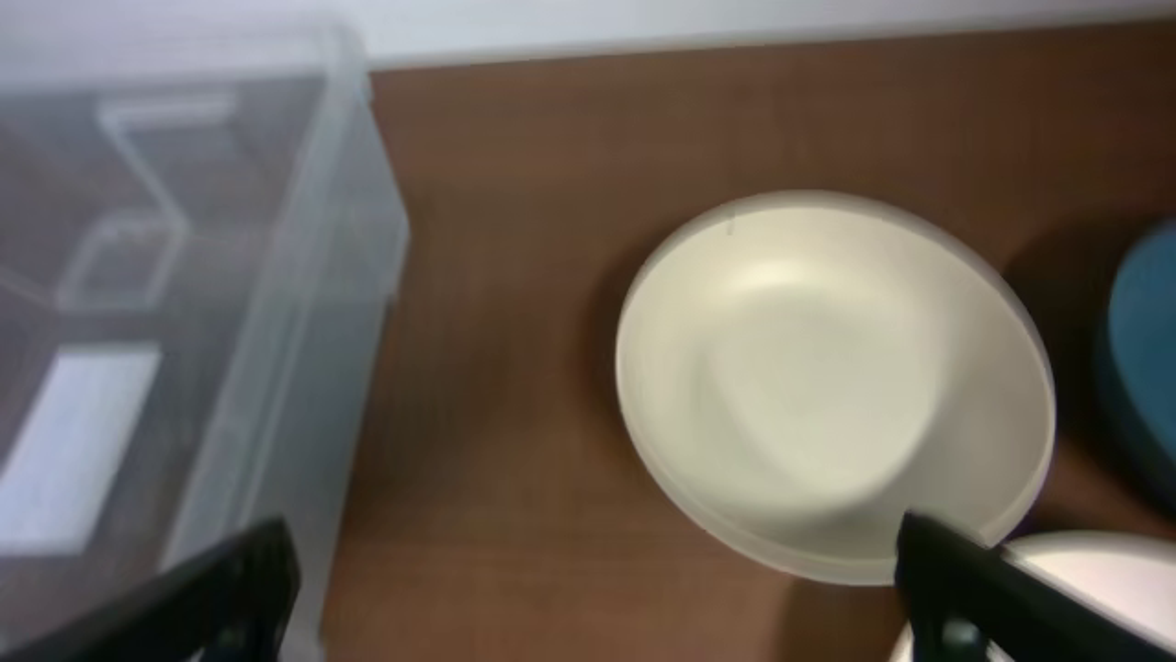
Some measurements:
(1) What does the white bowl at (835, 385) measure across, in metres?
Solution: 0.201
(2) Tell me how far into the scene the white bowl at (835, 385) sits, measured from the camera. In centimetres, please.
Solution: 32.9
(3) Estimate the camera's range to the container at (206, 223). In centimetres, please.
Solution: 43.1
